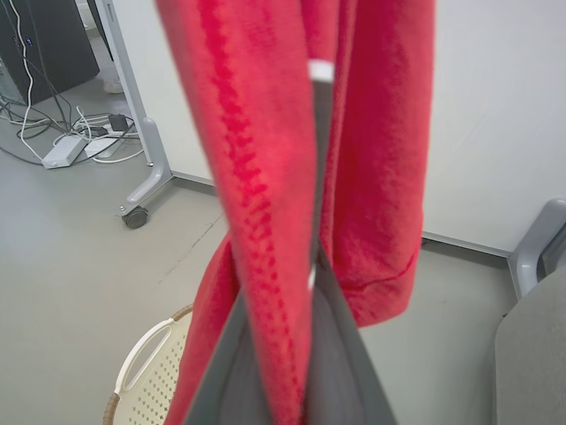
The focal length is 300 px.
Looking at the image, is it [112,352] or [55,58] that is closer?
[112,352]

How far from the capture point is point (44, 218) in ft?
2.846

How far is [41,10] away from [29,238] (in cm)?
124.3

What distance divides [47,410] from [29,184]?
790mm

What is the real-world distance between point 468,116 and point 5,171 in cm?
142.9

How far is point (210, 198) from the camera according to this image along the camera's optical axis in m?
0.918

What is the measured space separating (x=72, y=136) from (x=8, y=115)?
558 mm

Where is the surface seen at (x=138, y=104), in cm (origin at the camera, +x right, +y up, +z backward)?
(-37.9, 28.2, -78.1)

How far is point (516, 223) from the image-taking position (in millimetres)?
588

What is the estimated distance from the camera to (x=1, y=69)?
4.180 feet

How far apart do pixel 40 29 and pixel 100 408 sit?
1706 mm

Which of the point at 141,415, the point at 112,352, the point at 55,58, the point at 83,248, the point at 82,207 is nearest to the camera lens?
the point at 141,415

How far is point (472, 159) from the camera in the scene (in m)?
0.542

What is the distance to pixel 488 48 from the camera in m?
0.428

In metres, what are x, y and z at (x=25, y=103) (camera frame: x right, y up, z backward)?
(-1.222, 0.517, -1.399)

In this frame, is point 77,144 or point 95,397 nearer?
point 95,397

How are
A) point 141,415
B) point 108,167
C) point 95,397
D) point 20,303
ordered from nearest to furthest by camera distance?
point 141,415 < point 95,397 < point 20,303 < point 108,167

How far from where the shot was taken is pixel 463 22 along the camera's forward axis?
0.421m

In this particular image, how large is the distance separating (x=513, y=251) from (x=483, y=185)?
19.5 cm

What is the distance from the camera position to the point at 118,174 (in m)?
1.031

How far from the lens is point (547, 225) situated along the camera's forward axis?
559 millimetres

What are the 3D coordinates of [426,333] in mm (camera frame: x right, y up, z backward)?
(289, -244, -591)

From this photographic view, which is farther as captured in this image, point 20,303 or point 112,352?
point 20,303
